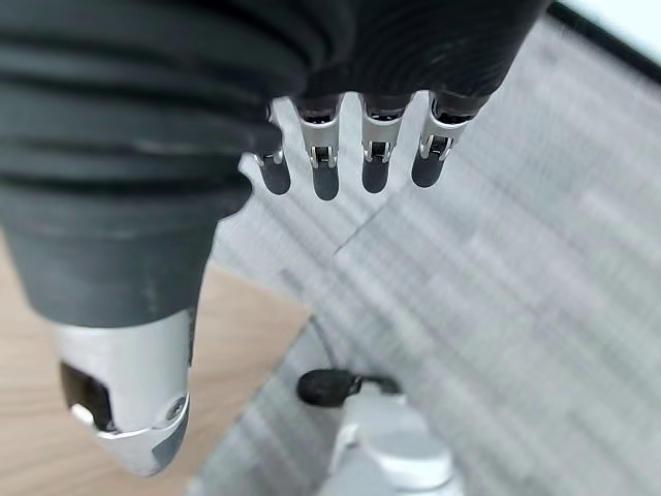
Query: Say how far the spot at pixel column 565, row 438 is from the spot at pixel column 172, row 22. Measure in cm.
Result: About 74.2 centimetres apart.
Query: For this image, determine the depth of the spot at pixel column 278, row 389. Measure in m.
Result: It's 0.636 metres away.
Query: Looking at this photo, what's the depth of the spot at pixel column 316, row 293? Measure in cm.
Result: About 66.6 centimetres from the camera.
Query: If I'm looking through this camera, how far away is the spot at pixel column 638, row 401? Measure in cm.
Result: The depth is 53.8 centimetres.
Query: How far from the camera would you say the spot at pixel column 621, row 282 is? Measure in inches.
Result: About 23.0 inches.
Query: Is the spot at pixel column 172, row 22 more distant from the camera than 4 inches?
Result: Nope.
